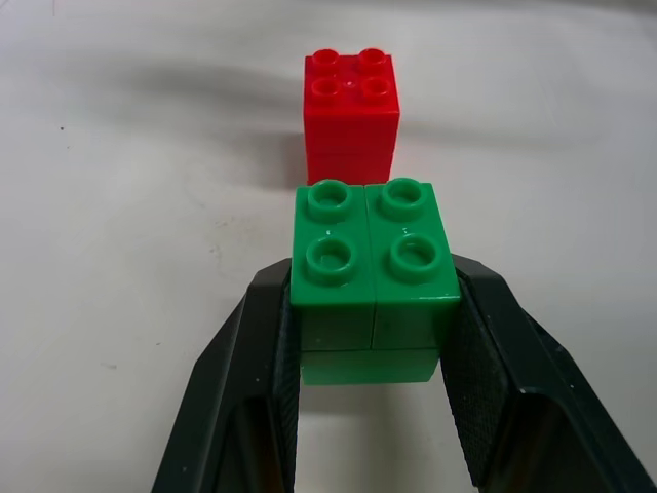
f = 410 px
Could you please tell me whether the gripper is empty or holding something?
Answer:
Holding something
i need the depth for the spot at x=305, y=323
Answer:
About 0.080 m from the camera.
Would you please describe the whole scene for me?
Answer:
Two dark gripper fingers hold a stack of green toy building bricks with round studs on top. Behind it, a red stack of similar bricks stands on a pale, whitish surface with a few small specks.
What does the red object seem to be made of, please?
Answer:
It seems to be made of shiny, hard plastic.
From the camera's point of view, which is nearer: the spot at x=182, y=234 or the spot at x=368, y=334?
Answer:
The spot at x=368, y=334 sits closer.
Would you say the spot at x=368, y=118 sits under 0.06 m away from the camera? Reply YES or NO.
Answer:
NO
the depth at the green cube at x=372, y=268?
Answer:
It's 0.079 m away.
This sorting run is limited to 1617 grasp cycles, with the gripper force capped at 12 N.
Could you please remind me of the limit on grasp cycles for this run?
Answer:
1617 grasp cycles
